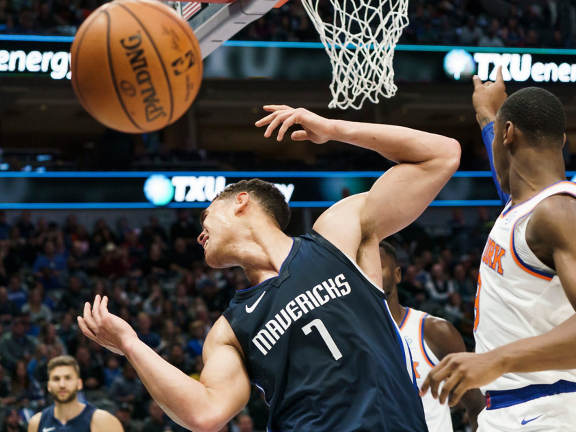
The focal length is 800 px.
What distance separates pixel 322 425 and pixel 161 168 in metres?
10.9

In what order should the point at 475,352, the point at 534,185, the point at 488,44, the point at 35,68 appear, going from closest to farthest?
the point at 475,352
the point at 534,185
the point at 35,68
the point at 488,44

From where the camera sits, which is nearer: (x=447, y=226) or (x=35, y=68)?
(x=35, y=68)

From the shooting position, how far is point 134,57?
291 centimetres

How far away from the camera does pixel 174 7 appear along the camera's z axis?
5.03m

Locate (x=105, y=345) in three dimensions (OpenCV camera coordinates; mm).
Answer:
(-540, 385, 2393)

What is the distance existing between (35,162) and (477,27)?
808 centimetres

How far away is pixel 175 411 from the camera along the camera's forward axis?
2239mm

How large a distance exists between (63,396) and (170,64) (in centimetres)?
344

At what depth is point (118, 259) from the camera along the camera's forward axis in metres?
12.1

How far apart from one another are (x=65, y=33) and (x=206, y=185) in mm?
2928

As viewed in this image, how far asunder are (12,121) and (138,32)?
612 inches

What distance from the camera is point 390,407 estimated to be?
2.27 meters

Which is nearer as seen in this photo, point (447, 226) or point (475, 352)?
point (475, 352)

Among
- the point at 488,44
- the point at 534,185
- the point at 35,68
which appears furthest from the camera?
the point at 488,44

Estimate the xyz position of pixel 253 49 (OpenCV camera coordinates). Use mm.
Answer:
(-508, -2464, 11900)

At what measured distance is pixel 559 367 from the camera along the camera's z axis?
78.3 inches

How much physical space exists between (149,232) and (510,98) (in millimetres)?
10955

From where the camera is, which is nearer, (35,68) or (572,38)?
(35,68)

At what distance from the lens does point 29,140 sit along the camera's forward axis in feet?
59.1

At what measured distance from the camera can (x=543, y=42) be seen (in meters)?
14.3

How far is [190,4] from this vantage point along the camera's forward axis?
4.88 m

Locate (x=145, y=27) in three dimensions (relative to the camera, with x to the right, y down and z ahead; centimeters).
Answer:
(-52, -69, 294)
